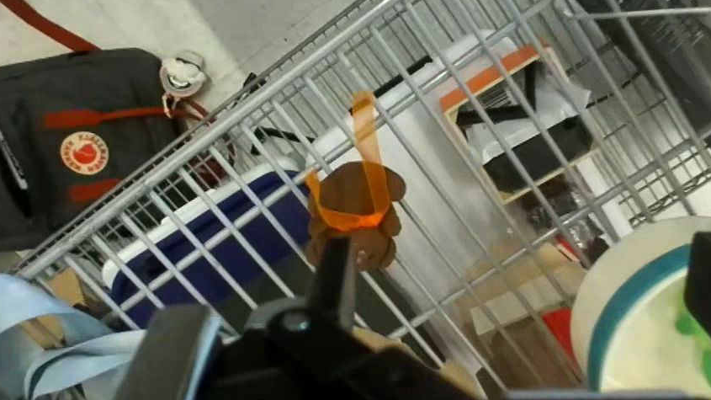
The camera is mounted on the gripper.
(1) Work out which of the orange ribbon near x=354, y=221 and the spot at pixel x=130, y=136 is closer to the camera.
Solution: the orange ribbon near x=354, y=221
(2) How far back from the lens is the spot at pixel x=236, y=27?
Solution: 100.6 cm
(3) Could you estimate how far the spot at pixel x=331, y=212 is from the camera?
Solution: 29.1 cm
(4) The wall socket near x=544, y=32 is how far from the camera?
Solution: no wall socket in this image
